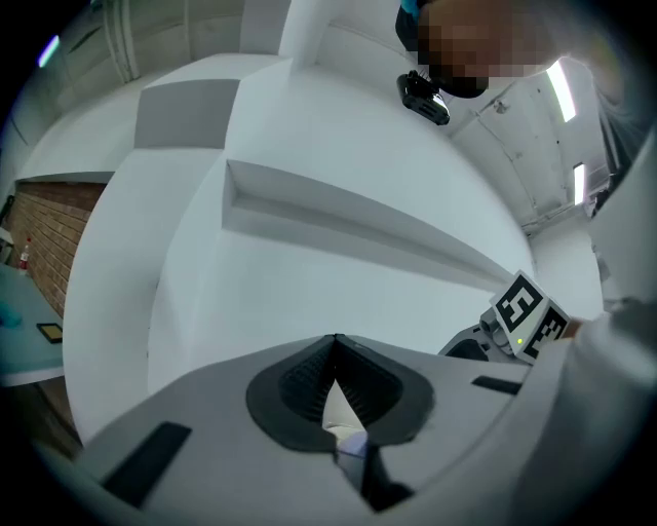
> Length of the straight line joining pixel (402,291) and the white wall near (309,289) (centimetres)? Answer in a sentence.
The white wall near (309,289) lies at a distance from pixel (402,291) of about 38.3 cm.
> Depth to pixel (209,355), please. (Unit: centimetres) Answer in a sentence.
The estimated depth of pixel (209,355) from the camera is 33.5 cm.
> What distance is there between pixel (311,201) and pixel (209,355) (centimetres)? Answer in a sentence.
Taking depth into account, pixel (311,201) and pixel (209,355) are 57.8 cm apart.
> The white wall near (309,289) — depth (centimetres)? Answer in a sentence.
Along the camera's viewing axis, the white wall near (309,289) is 48.2 cm out.
> Camera distance of pixel (358,329) (centimetres)? Answer in a sentence.
From the lens, pixel (358,329) is about 49.7 cm away.
